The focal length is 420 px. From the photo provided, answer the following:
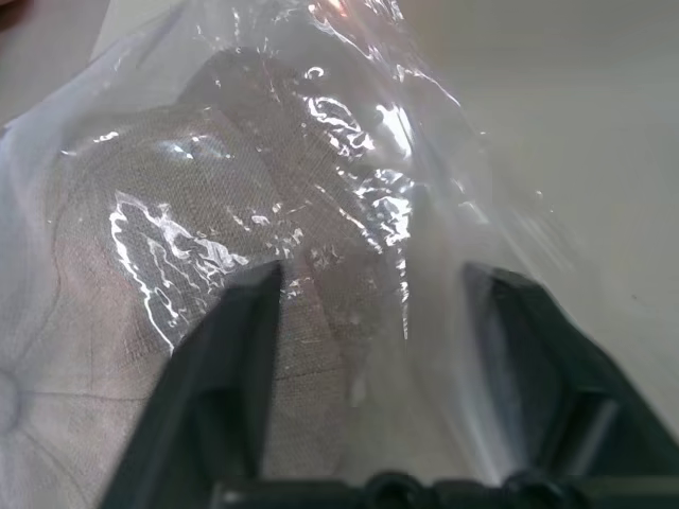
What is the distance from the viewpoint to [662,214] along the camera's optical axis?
10.2cm

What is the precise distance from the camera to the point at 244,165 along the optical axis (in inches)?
4.78

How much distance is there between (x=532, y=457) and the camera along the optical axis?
76mm

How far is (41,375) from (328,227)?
97mm

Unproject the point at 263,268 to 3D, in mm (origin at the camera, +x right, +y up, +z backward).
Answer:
(-18, -3, -98)

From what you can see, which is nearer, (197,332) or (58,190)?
(197,332)

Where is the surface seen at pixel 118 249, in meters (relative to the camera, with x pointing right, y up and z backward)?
(-0.062, 0.002, -0.116)

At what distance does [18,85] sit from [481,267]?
0.288m

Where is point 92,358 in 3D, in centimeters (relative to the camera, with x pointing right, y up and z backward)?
(-6.9, -2.9, -11.4)

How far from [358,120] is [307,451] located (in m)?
0.093

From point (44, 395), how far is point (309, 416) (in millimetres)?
83

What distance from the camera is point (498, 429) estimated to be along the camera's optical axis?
0.089 m

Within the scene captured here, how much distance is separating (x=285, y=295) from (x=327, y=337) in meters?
0.016

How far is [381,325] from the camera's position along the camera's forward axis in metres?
0.107

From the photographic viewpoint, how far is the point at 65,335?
12.0cm

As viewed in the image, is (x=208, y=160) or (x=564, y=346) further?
(x=208, y=160)

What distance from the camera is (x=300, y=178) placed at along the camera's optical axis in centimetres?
12.0

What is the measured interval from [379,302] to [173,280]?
0.055 meters

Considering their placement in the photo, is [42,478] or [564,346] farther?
[42,478]

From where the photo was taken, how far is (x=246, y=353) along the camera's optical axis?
2.65 inches

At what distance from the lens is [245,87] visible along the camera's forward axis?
0.135 metres
